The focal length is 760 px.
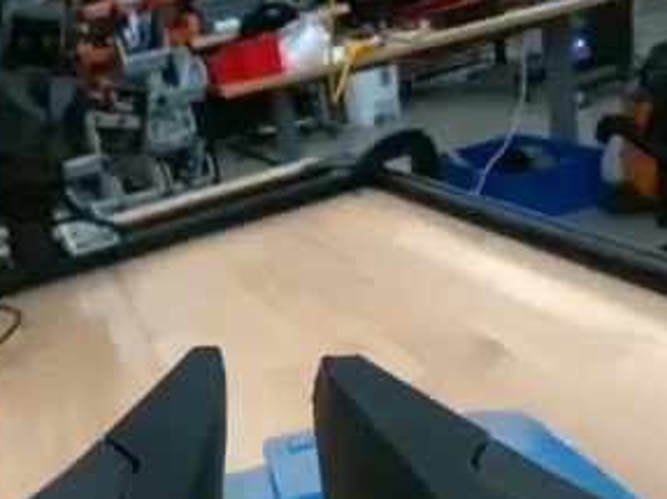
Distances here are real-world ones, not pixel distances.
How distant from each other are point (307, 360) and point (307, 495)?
0.153 meters

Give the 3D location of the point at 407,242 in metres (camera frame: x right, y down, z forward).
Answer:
(0.060, -0.006, 0.673)

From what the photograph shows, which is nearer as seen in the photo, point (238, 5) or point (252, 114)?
point (252, 114)

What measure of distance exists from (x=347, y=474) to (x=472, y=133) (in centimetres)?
372.4

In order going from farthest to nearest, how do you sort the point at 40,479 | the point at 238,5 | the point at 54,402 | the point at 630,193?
the point at 238,5 > the point at 630,193 > the point at 54,402 > the point at 40,479

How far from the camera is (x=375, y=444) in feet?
0.263

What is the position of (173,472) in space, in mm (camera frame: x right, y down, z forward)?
(-14, 20, 66)

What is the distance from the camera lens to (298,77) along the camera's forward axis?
232.0 cm

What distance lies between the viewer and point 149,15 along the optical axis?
6.929ft

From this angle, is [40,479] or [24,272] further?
[24,272]

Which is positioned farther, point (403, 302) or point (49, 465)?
point (403, 302)

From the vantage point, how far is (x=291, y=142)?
263.8 cm

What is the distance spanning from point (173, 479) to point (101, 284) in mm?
657

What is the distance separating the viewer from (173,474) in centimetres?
6.6

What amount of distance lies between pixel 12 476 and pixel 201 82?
1858mm

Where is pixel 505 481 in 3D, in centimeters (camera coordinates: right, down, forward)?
(1.5, 2.0, 7.0)

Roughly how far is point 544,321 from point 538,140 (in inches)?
99.13

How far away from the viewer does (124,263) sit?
28.92 inches

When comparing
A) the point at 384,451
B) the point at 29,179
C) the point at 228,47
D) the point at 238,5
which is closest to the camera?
the point at 384,451

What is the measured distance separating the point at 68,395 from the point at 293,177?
0.426 meters

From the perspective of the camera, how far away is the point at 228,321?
573mm

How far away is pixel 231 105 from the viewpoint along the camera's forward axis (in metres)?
2.671

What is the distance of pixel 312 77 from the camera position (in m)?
2.366
